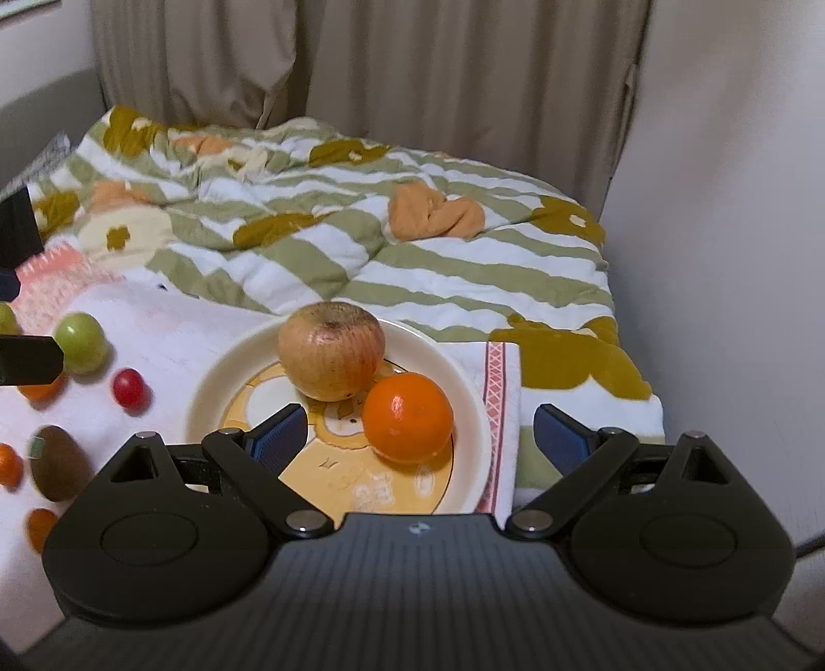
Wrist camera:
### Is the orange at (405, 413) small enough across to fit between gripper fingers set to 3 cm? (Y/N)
N

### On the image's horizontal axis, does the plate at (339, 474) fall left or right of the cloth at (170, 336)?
Right

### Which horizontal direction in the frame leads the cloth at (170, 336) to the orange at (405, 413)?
Right

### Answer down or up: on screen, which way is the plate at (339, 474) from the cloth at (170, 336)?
Down

